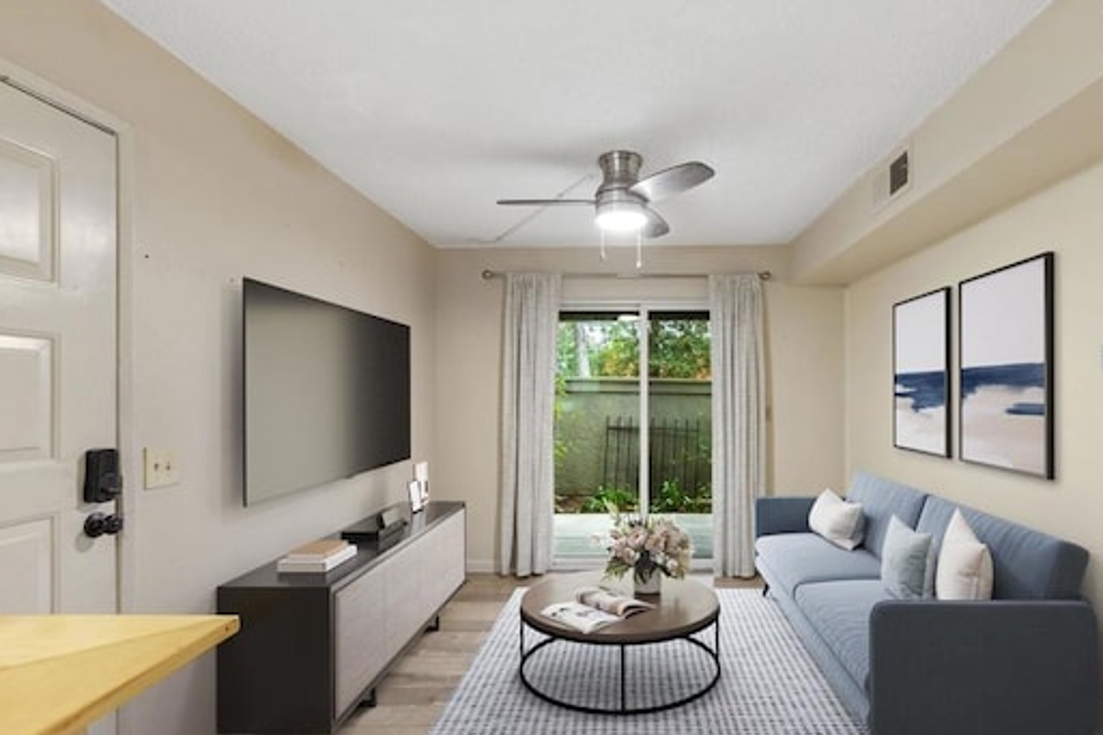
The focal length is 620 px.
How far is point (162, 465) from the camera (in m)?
2.033
